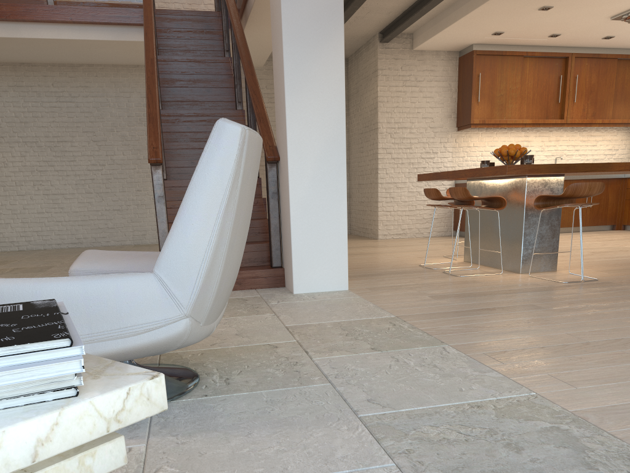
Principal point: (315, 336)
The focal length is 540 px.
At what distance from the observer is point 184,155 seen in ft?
18.0

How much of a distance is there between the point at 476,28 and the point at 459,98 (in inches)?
52.8

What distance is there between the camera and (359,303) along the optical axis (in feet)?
12.3

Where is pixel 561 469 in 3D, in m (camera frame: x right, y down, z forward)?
(0.67, 0.36, 1.46)

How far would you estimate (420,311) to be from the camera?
343 cm

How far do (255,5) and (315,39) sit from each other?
3.00m

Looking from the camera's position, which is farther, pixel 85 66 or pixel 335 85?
pixel 85 66

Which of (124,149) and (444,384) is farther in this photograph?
(124,149)

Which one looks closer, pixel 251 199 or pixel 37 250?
pixel 251 199

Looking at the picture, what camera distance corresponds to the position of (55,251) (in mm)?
8558

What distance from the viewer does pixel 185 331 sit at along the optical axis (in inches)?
71.0

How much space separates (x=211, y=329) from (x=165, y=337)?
1.01 ft

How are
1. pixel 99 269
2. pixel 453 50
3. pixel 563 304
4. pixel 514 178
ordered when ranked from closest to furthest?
pixel 99 269 → pixel 563 304 → pixel 514 178 → pixel 453 50

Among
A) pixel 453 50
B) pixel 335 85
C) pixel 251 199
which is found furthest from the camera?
pixel 453 50

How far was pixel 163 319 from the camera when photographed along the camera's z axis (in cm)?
175

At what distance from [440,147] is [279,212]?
17.0 feet

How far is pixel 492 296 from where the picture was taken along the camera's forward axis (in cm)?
383

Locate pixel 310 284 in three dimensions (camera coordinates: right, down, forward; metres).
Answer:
(-0.04, -0.40, 4.20)

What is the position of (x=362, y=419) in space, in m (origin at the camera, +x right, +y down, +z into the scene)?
(0.16, 0.28, 1.83)

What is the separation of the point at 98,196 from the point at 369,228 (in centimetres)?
460

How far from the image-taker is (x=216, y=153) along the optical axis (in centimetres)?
173

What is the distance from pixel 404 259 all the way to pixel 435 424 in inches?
178

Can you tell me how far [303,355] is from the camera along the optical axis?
8.46ft
